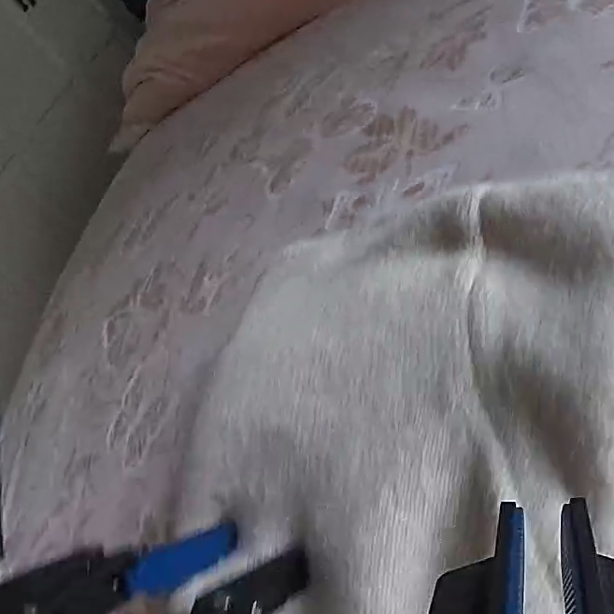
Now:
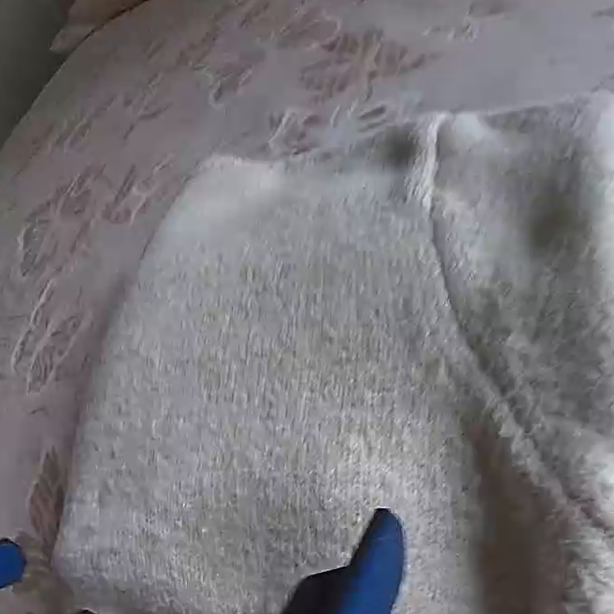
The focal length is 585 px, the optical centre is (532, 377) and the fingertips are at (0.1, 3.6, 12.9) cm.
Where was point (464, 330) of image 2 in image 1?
[483, 397]
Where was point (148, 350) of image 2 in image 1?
[235, 424]
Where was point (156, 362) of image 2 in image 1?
[243, 434]
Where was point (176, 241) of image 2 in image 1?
[255, 325]
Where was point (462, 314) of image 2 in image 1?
[483, 383]
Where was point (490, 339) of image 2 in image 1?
[505, 403]
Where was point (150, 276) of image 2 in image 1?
[235, 357]
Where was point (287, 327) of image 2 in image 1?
[346, 398]
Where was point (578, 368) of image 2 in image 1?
[582, 422]
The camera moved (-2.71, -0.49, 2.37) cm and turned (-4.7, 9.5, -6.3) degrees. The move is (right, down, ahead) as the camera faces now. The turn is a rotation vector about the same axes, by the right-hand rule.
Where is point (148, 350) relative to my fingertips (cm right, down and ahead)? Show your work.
Same point in image 1: (235, 424)
Lens distortion: too large to triangulate
Depth ~ 18.9 cm
Right of the camera ~ -14.8 cm
Down from the camera ~ -1.0 cm
Offset = (right, down, depth) - fingertips = (-14.8, -1.0, 18.9) - (0.1, 3.6, 12.9) = (-14.9, -4.6, 6.0) cm
Is that point where the fingertips would close? no
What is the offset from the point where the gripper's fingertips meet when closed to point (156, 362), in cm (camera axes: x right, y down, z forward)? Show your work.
Same point in image 1: (243, 434)
Lens distortion: too large to triangulate
Depth ~ 18.7 cm
Right of the camera ~ -14.2 cm
Down from the camera ~ -0.6 cm
Offset = (right, down, depth) - fingertips = (-14.2, -0.6, 18.7) - (0.1, 3.6, 12.9) = (-14.3, -4.2, 5.8) cm
Is that point where the fingertips would close? no
